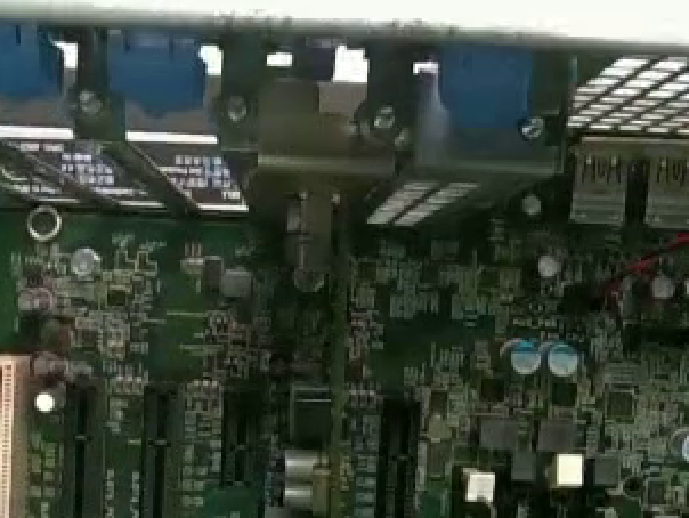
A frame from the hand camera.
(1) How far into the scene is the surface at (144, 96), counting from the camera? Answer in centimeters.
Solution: 12.0 cm
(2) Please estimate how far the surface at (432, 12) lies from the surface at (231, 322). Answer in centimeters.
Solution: 15.5 cm
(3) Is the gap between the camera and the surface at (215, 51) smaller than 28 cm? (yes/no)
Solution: yes
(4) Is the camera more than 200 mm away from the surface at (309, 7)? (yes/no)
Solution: no
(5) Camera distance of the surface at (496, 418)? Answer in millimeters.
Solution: 232 mm
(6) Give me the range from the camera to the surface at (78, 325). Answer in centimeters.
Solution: 22.9 cm
